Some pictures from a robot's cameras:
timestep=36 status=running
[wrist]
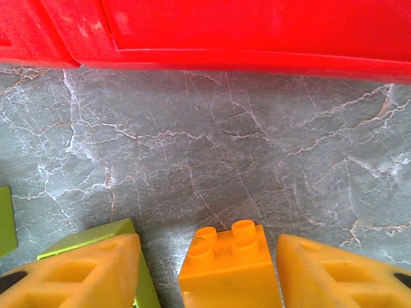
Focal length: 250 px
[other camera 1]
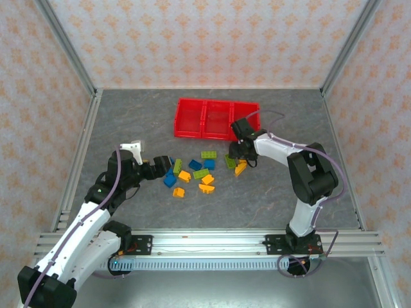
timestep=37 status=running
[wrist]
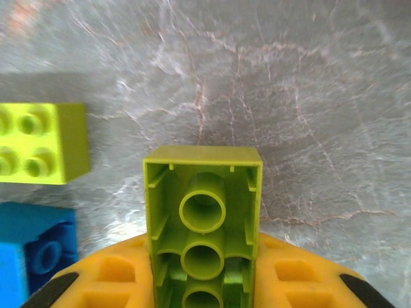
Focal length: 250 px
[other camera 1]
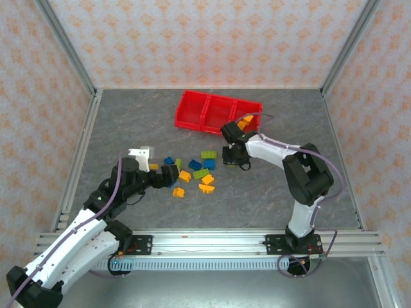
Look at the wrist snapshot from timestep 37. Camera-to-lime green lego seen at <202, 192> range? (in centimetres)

about 6.7 cm

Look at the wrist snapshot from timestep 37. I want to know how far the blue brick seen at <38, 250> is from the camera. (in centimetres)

about 10.2 cm

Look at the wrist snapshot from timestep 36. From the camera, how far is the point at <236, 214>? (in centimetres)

about 11.0 cm

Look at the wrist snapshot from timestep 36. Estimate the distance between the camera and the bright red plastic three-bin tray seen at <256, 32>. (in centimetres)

about 6.5 cm

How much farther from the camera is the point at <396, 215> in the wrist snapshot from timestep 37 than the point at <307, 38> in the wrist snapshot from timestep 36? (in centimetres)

3.6 cm

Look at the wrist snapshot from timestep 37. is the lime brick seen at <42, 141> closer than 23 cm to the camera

yes

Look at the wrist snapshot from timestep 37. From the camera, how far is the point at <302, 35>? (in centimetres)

about 9.3 cm

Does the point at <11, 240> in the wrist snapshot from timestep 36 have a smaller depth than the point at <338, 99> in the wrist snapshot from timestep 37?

no

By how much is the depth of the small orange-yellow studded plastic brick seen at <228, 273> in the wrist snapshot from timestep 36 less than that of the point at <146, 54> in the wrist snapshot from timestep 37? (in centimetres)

2.6 cm

